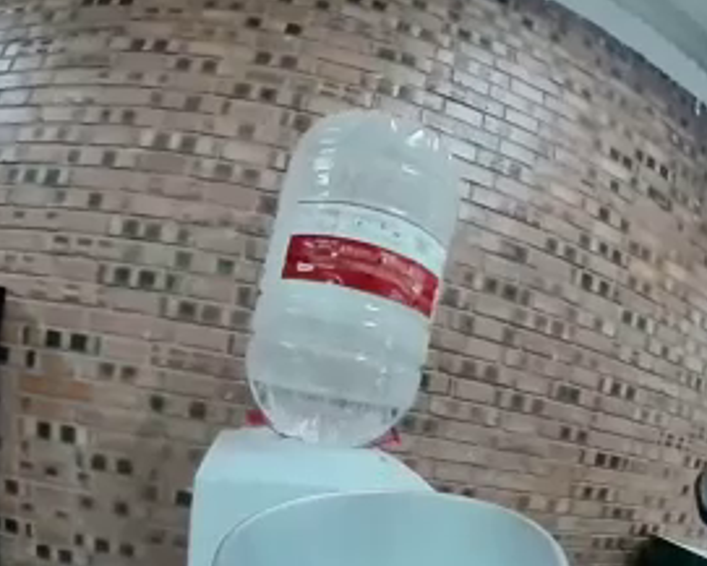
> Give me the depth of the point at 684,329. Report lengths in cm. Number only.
118.4
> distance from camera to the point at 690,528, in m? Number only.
1.073
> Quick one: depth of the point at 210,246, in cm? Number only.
96.1
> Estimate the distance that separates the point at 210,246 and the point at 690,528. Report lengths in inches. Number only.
78.4
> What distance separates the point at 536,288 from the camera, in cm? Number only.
108.4
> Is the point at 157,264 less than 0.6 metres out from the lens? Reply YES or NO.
NO
